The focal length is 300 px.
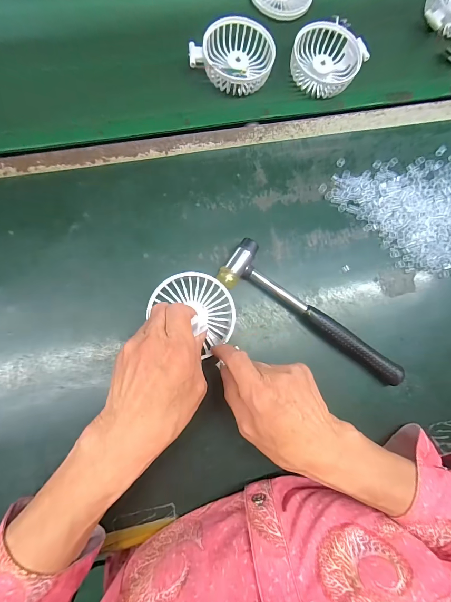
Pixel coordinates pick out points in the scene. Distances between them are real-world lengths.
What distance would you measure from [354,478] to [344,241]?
0.254 metres

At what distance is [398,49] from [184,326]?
20.68 inches

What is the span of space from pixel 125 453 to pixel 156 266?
19.5 cm

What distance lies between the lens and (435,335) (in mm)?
372

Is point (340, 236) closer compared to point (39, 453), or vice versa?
point (39, 453)

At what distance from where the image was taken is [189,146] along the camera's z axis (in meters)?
0.367

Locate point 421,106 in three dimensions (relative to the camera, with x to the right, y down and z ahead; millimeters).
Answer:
(270, -267, 409)

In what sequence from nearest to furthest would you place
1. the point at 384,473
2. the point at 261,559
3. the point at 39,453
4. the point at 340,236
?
the point at 261,559 < the point at 384,473 < the point at 39,453 < the point at 340,236

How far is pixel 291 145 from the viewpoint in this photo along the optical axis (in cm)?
37.7

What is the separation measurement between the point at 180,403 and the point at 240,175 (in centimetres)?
27.4

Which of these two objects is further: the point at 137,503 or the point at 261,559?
the point at 137,503

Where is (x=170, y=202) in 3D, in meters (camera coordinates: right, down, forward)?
(-0.065, -0.116, 0.350)

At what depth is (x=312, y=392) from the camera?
0.265 m

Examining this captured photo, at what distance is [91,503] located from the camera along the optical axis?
21.2 cm

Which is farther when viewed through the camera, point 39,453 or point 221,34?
point 221,34

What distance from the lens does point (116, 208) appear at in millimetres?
343

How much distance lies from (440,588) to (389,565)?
0.098 feet

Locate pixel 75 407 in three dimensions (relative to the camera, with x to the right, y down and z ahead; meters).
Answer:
(-0.158, 0.112, 0.313)

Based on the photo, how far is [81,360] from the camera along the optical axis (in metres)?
0.319

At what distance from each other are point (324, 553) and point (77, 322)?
306 mm

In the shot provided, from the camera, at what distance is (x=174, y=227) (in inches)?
13.64

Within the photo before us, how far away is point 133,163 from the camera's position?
354 mm

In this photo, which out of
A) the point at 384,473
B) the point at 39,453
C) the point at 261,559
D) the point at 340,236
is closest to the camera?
the point at 261,559
